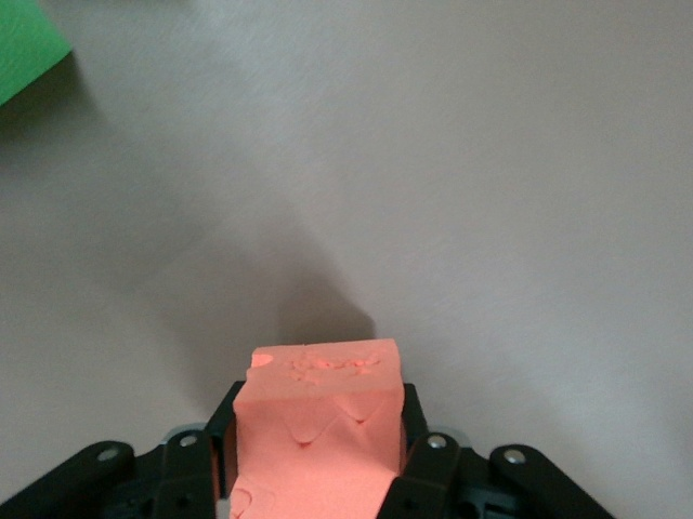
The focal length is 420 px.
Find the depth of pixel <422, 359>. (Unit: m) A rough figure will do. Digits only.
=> 0.21
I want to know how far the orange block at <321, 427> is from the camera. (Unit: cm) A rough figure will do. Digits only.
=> 13
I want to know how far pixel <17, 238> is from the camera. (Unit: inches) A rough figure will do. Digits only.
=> 7
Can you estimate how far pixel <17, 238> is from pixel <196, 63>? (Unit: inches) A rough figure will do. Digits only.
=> 4
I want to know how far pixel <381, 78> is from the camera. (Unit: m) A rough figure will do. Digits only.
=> 0.19
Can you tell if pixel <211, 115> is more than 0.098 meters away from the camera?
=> Yes.
